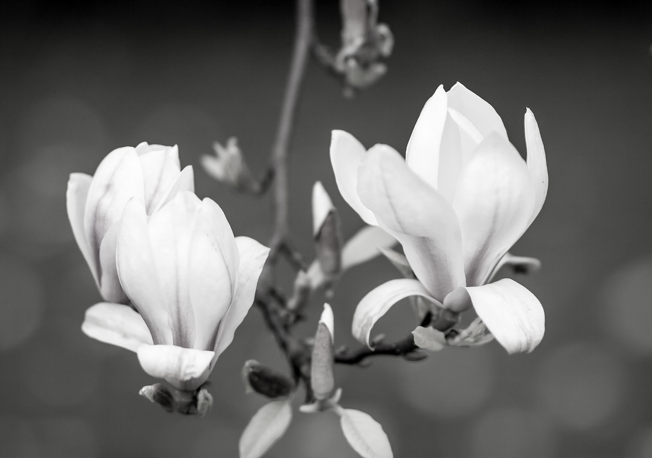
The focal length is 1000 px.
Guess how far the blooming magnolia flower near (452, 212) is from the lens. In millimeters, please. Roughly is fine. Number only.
331
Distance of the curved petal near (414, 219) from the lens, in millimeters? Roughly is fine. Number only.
330
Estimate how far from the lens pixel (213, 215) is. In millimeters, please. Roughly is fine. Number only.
330
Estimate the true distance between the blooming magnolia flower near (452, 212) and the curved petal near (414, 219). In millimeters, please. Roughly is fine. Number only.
13
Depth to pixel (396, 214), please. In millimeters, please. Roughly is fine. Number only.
330
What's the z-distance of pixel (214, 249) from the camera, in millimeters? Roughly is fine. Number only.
332
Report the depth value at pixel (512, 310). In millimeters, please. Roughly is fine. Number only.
328
